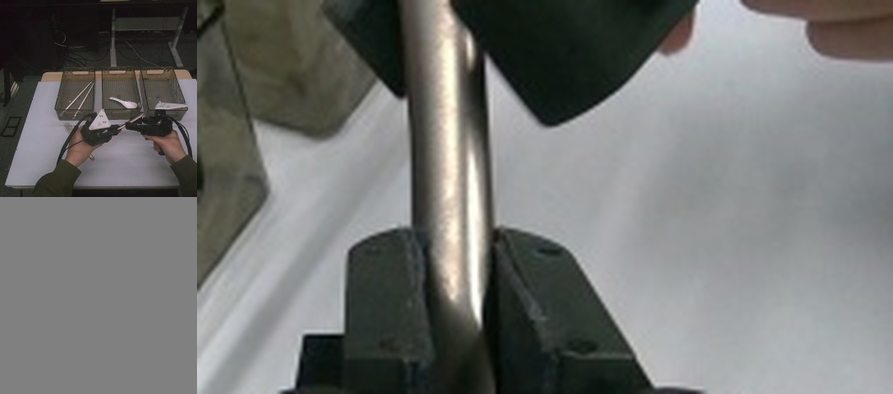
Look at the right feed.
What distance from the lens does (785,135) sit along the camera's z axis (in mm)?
300

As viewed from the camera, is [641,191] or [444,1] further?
[641,191]

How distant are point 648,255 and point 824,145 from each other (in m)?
0.084

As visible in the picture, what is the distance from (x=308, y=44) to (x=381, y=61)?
129 millimetres

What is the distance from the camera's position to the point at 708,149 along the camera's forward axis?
0.294 meters

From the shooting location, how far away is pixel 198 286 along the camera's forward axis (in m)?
0.230

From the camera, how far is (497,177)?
27.8 cm

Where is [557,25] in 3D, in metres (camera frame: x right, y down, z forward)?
(0.001, -0.021, 0.100)

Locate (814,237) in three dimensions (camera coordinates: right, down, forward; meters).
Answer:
(0.084, 0.014, 0.268)

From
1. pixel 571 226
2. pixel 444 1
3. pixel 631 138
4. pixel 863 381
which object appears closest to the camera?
pixel 444 1

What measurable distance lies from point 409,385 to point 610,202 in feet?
0.669

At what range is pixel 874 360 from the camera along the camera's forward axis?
0.238 metres

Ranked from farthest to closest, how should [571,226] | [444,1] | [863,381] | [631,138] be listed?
[631,138]
[571,226]
[863,381]
[444,1]

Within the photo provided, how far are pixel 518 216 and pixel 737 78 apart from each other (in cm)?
11.1

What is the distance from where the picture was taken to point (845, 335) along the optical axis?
243 mm

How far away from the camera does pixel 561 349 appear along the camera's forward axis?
7.7cm

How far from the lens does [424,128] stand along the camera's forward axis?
0.099 meters

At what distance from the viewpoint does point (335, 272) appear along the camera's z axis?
0.797ft

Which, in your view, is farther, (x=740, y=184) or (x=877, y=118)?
(x=877, y=118)

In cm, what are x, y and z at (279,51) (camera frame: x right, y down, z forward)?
(-9.2, -5.1, 25.7)

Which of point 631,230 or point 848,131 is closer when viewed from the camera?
point 631,230

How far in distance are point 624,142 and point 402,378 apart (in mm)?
229

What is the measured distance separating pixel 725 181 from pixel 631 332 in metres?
0.074
